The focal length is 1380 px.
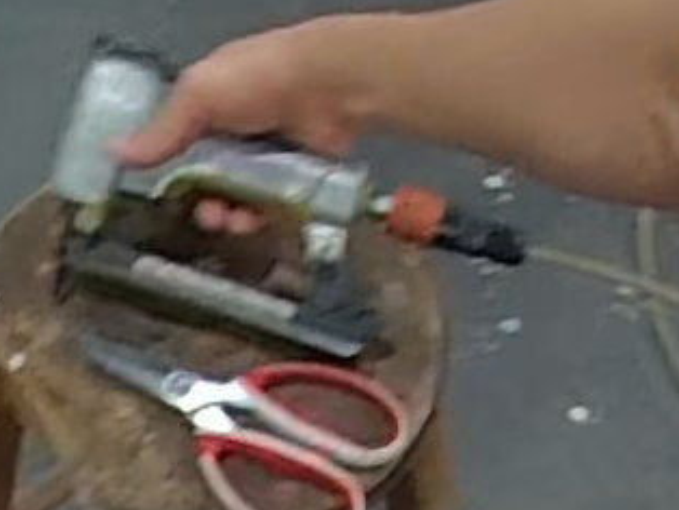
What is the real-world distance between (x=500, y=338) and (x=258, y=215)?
56.9 centimetres

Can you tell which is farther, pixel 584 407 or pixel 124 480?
pixel 584 407

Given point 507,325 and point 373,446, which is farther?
point 507,325

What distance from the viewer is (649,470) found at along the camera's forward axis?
1.23 metres

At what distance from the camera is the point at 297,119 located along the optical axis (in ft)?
2.39

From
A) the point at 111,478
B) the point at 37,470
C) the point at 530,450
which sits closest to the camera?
the point at 111,478

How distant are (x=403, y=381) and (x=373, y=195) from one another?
10.0cm

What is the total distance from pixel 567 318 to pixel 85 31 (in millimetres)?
646

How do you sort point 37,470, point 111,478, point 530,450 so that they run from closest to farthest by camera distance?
point 111,478, point 37,470, point 530,450

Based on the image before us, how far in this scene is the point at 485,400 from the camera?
1.25m

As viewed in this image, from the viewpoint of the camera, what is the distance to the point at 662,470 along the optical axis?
48.33 inches

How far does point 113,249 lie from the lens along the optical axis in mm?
748

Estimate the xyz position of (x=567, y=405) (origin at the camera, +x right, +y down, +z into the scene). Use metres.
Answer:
(0.204, 0.134, 1.262)

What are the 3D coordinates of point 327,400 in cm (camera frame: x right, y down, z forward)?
(-0.6, 7.6, 72.9)

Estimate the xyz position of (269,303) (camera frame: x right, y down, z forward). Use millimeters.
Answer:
(-38, 26, 738)

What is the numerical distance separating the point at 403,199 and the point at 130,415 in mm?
181

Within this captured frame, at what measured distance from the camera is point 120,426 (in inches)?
28.05

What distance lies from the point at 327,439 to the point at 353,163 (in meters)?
0.14

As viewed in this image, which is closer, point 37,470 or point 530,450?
point 37,470

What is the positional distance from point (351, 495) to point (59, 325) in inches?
7.32

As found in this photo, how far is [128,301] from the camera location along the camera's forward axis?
75.1 centimetres

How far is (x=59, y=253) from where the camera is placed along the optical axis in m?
0.77

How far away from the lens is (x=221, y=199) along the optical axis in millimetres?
751
